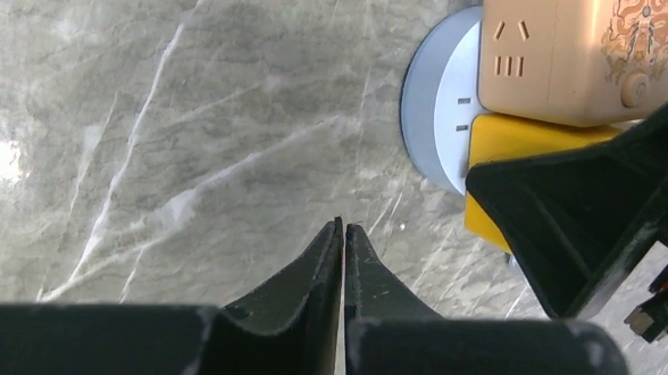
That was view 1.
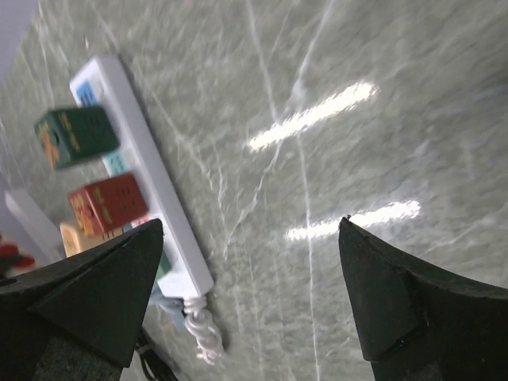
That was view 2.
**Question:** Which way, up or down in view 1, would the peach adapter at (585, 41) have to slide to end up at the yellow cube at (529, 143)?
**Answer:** Down.

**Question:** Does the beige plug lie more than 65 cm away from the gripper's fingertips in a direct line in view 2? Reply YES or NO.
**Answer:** NO.

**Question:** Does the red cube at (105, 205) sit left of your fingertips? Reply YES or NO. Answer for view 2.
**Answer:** YES.

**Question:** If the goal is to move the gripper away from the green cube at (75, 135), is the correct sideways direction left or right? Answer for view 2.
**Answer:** Right.

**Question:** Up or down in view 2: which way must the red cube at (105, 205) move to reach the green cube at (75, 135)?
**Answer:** Up.

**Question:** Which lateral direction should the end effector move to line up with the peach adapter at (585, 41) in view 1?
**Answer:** Right.

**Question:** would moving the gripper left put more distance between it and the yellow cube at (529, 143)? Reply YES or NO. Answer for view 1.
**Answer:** YES.

